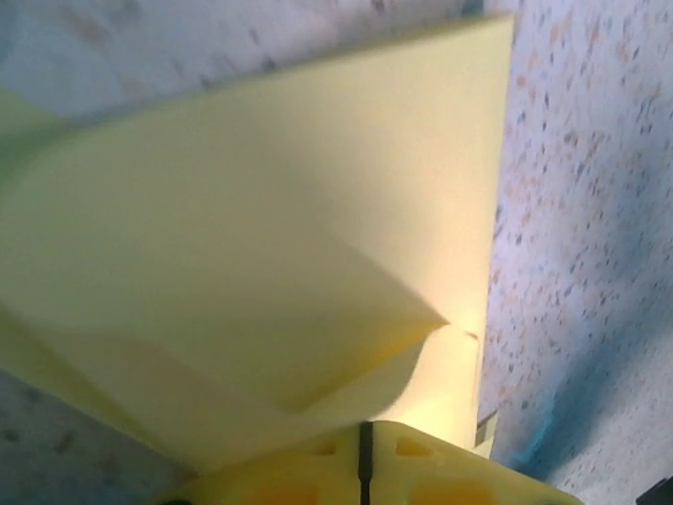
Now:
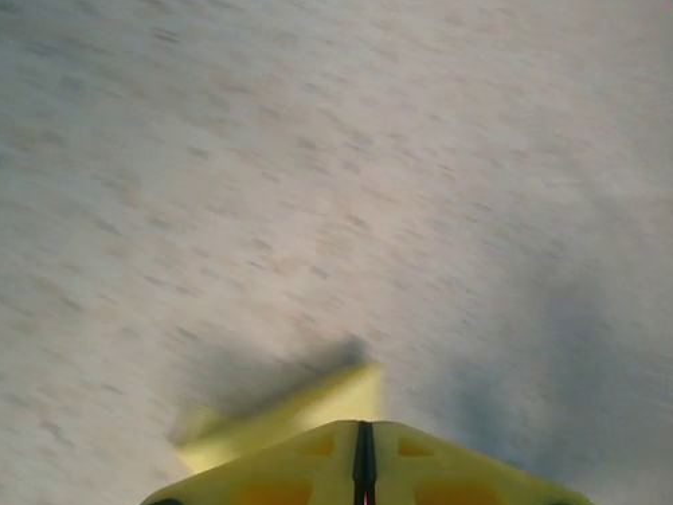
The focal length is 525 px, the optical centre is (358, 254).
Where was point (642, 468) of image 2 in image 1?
out of view
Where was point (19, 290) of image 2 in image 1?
out of view
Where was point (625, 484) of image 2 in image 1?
out of view
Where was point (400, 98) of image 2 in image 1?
out of view
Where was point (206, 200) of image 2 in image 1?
out of view
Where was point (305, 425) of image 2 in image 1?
[344, 150]
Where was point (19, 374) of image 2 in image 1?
out of view
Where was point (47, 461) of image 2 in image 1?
out of view
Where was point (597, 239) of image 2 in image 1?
out of view
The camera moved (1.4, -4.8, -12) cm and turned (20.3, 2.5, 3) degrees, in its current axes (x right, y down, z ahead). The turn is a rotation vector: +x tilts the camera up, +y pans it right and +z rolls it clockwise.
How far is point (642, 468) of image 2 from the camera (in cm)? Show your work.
In image 1: out of view, so can't triangulate
Depth by eye ≈ 47.9 cm
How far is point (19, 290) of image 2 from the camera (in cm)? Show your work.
In image 1: out of view, so can't triangulate
Depth by eye ≈ 12.2 cm
